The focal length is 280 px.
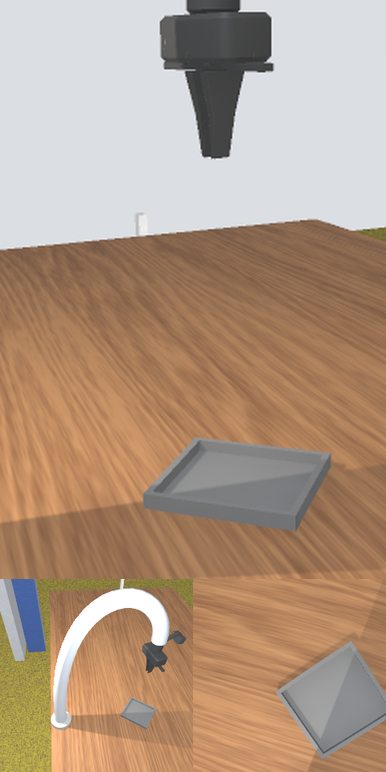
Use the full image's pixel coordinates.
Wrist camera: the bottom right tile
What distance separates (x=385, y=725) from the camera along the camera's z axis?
0.40 m

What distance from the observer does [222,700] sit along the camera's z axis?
1.449ft

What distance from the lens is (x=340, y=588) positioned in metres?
0.40

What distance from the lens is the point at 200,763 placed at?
1.502 ft

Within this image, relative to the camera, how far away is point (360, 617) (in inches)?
15.62

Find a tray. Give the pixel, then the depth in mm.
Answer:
[335, 700], 408 mm
